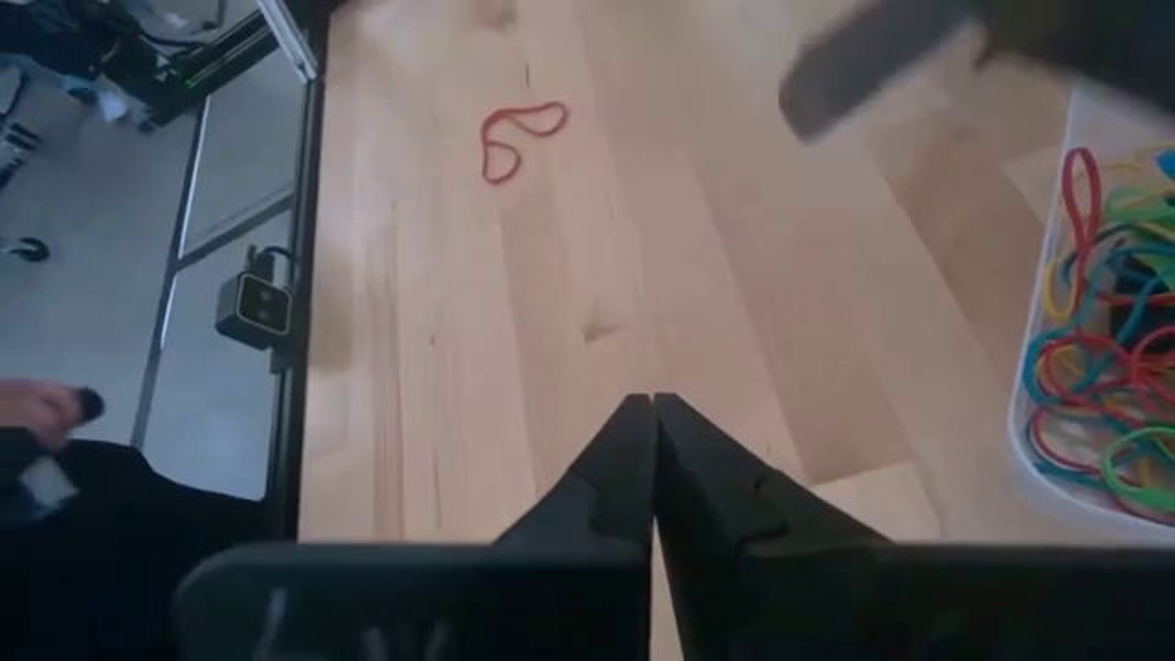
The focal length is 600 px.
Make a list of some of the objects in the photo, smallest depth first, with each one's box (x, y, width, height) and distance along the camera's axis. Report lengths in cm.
1. yellow rubber band: [1041, 261, 35, 64]; 25.1 cm
2. clear plastic container: [1008, 90, 167, 455]; 28.1 cm
3. black camera: [215, 246, 79, 105]; 45.1 cm

